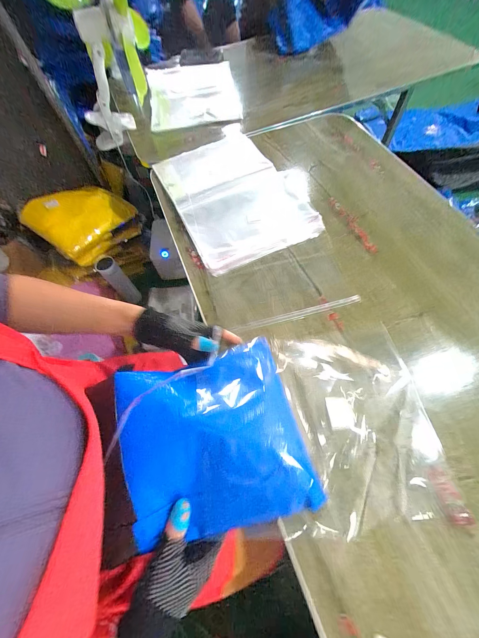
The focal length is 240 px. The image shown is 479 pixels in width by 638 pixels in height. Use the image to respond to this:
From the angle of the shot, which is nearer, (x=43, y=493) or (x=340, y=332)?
(x=43, y=493)

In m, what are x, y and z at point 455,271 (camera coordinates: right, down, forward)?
(0.421, -0.093, 0.475)

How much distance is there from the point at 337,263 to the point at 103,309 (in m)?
0.422

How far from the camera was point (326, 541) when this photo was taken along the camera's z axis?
300mm

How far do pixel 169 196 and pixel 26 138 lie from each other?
556 mm

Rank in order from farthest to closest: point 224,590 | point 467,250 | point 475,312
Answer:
1. point 467,250
2. point 475,312
3. point 224,590

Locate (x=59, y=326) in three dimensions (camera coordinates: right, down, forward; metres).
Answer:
(-0.253, 0.011, 0.342)

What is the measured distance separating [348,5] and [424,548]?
1.864 m

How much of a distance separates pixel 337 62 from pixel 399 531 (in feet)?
4.282

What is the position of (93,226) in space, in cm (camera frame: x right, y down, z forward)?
(-46.1, -29.3, 76.7)

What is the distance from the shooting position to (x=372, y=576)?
28.6 cm

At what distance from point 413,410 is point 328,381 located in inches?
5.02

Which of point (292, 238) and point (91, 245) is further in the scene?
point (91, 245)

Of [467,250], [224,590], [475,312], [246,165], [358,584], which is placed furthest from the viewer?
[246,165]

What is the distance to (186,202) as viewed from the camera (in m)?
0.560

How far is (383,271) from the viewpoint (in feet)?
1.553

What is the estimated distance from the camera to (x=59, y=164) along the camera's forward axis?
797mm

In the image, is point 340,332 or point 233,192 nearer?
point 340,332

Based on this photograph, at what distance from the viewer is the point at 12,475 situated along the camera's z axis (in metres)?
0.166

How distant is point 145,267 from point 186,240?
574 mm

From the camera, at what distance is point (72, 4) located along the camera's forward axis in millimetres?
507

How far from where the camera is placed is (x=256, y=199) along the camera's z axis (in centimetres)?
54.5

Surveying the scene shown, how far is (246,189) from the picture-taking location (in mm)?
567
